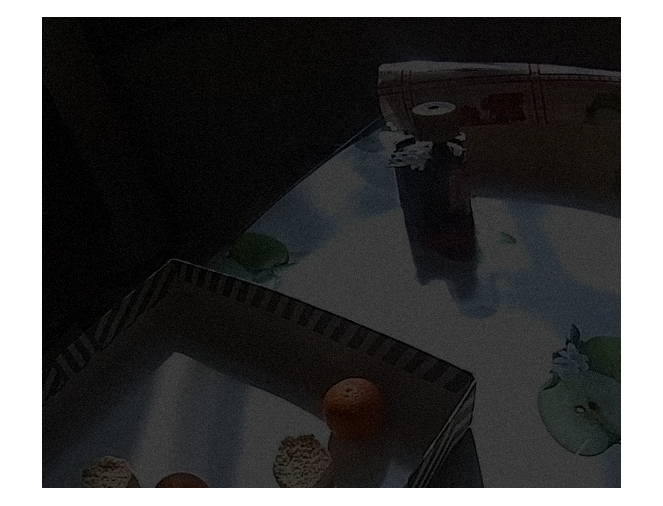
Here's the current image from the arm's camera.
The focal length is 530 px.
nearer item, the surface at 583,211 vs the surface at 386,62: the surface at 583,211
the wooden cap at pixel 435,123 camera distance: 0.4 m
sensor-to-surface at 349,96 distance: 1.5 m
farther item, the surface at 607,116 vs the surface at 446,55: the surface at 446,55
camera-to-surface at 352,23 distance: 1.3 m
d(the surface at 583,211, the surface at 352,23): 1.1 m
